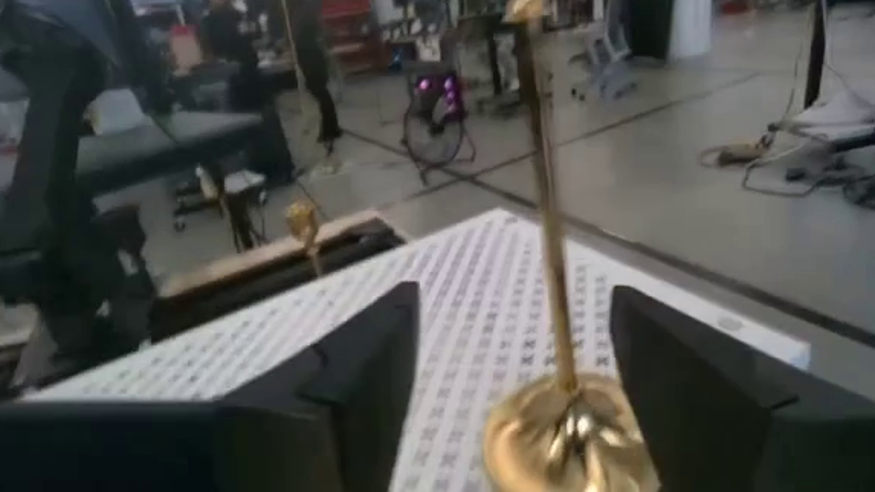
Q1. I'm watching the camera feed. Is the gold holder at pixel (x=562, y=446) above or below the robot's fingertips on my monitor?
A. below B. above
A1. A

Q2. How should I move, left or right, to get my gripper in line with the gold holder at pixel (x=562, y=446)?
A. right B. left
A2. A

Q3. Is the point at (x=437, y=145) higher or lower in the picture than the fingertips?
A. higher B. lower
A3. A

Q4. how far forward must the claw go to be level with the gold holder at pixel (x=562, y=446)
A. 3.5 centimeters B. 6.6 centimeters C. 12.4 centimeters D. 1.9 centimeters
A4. A

